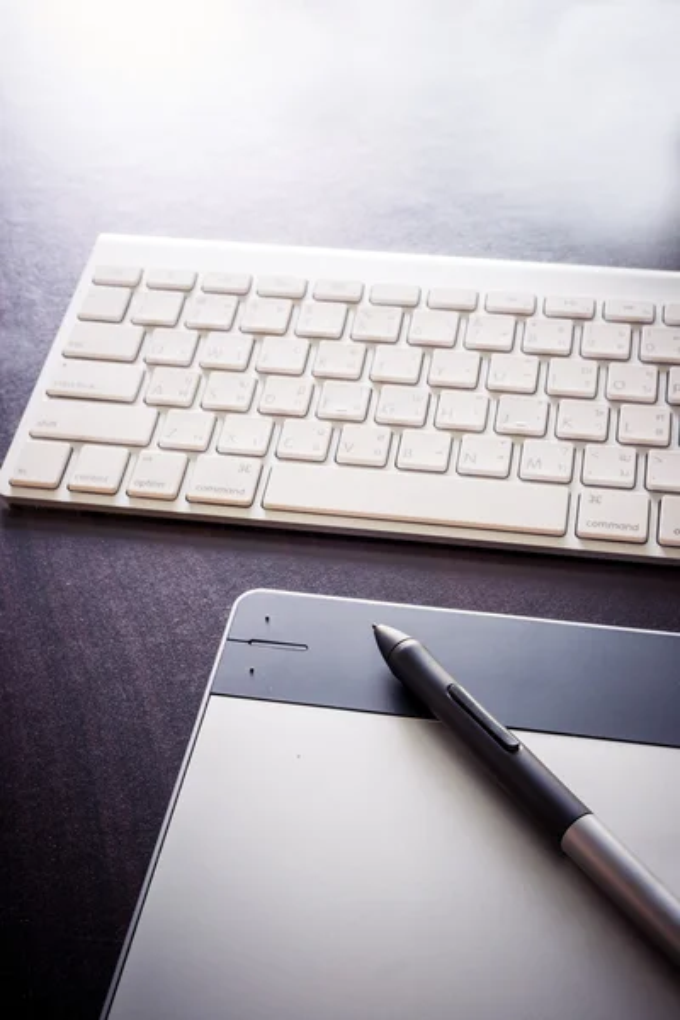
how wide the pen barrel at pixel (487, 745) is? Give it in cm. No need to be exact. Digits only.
1

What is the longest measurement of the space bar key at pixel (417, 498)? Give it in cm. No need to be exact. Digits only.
9

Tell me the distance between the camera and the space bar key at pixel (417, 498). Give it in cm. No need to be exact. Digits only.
51

